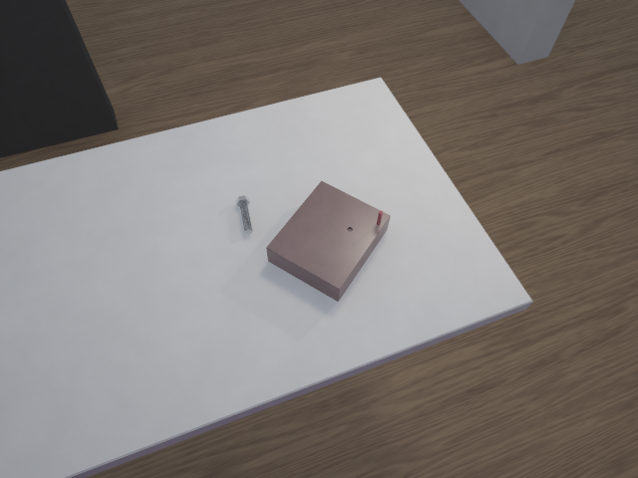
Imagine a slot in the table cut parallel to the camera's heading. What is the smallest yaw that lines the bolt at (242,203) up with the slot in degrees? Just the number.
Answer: 15
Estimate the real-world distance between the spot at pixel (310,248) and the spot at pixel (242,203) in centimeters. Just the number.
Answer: 15
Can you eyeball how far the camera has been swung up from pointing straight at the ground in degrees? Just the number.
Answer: 33
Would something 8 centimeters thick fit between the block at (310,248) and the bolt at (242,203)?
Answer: No
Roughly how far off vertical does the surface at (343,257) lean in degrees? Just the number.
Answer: 90
